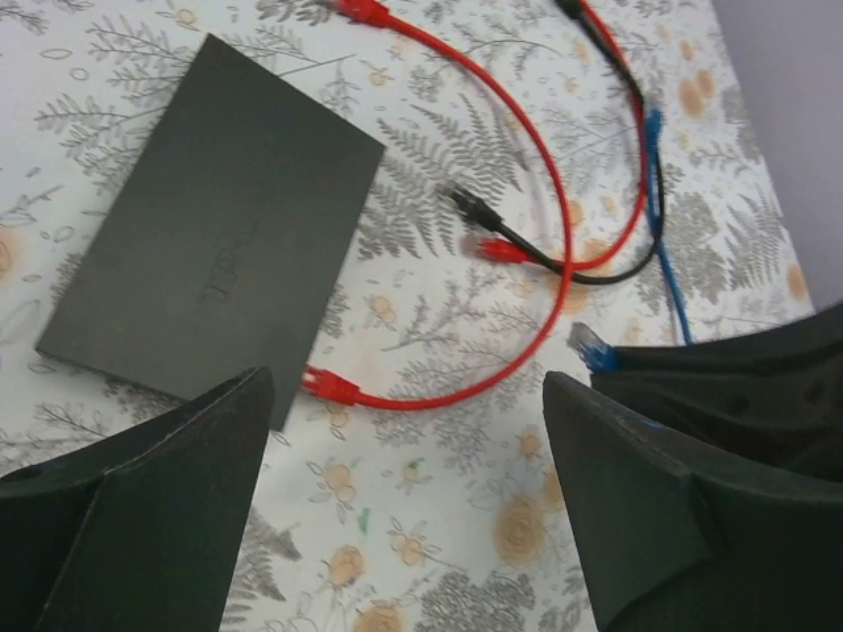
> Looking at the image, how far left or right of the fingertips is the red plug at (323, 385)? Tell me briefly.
Maybe 1.6 inches left.
